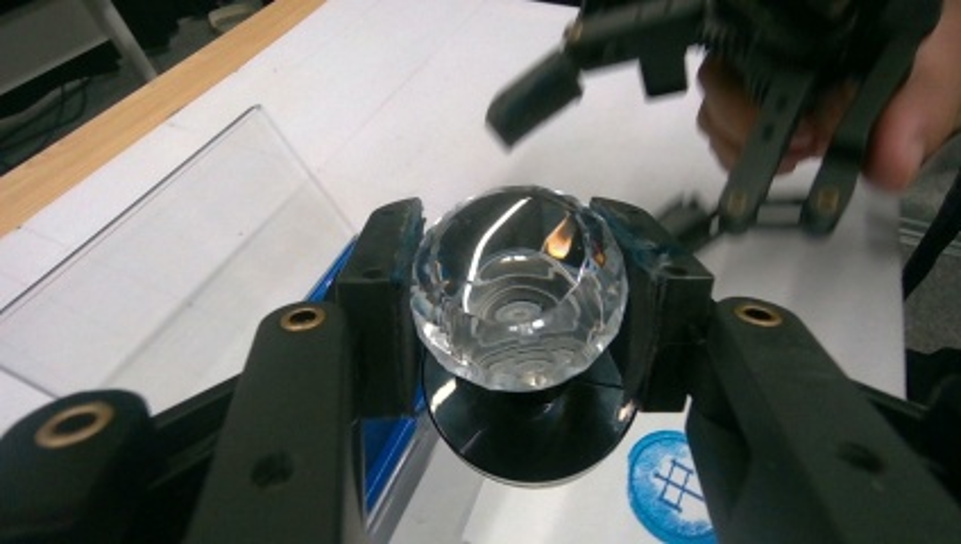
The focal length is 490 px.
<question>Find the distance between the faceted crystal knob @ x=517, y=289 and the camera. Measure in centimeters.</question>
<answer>9.7 centimeters</answer>
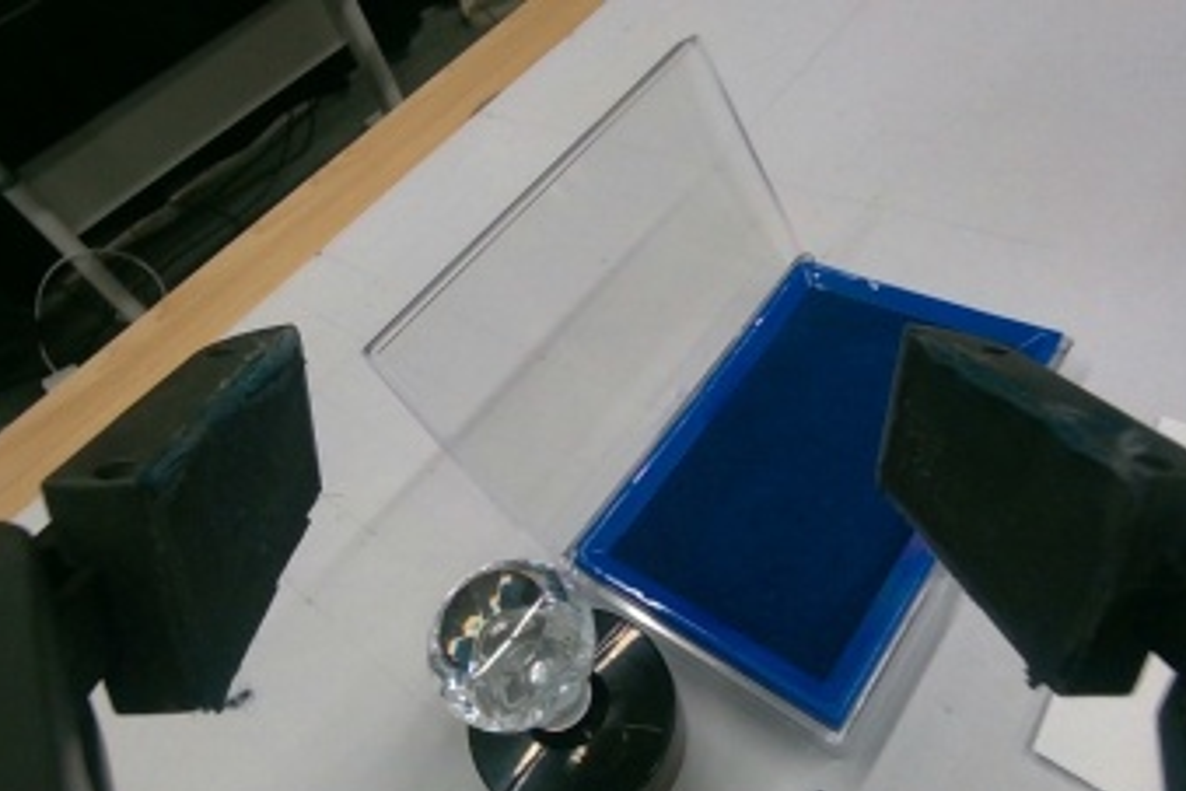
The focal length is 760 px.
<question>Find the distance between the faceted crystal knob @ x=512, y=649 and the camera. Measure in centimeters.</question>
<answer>14.7 centimeters</answer>
